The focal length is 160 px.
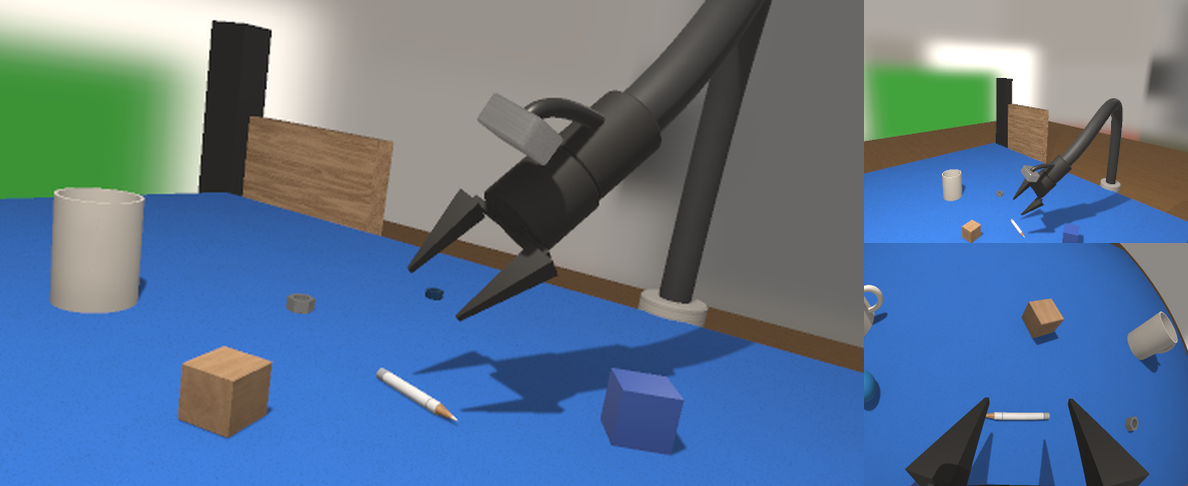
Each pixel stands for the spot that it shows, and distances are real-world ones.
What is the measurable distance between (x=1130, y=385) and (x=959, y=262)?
0.43 m

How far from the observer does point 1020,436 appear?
19.7cm

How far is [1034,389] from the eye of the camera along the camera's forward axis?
22.4cm

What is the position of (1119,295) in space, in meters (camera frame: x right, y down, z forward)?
(0.275, -0.203, 0.393)

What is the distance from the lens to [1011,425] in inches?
7.82

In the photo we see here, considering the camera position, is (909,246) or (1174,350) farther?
(1174,350)

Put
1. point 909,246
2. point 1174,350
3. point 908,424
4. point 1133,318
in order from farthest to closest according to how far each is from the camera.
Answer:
point 1174,350 > point 1133,318 > point 909,246 > point 908,424

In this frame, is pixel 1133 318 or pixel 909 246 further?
pixel 1133 318

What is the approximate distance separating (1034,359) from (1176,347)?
2.030 feet

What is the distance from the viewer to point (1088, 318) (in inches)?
12.11

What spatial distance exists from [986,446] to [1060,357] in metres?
0.17

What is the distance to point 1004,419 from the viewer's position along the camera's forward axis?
198 mm

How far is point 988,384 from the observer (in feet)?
0.68

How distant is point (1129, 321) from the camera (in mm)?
360

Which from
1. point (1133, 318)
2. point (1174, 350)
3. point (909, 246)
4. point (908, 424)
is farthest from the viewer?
point (1174, 350)

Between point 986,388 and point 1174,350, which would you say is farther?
point 1174,350

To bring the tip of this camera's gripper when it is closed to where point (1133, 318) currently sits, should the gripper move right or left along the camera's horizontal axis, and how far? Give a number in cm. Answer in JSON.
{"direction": "right", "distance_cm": 30.4}

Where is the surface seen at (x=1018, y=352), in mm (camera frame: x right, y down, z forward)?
(-12, -17, 236)

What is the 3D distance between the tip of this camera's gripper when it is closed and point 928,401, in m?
0.14

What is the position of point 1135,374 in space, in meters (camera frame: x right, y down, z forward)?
(0.240, 0.023, 0.299)

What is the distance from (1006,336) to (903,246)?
38.0 cm

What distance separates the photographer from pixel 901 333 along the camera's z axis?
0.629ft

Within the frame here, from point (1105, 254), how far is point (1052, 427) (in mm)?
677

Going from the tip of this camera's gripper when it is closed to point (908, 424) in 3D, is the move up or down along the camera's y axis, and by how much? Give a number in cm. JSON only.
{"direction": "down", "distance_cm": 4.8}

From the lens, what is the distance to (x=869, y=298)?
18.7cm

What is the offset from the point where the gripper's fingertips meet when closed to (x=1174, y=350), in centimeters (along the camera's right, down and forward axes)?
(55.6, -8.2, 30.5)

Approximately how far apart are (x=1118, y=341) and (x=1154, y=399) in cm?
17.3
